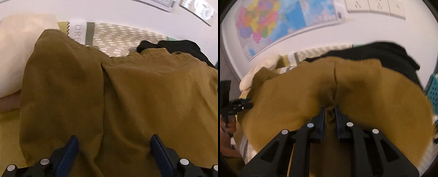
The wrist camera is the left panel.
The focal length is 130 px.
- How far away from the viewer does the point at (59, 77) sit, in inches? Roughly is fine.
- Somewhere near 5 inches.
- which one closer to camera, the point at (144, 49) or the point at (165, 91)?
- The point at (165, 91) is nearer.
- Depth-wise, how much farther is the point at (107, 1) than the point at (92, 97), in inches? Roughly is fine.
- My estimate is 6 inches.
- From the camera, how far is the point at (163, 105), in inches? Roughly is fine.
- Roughly 5 inches.
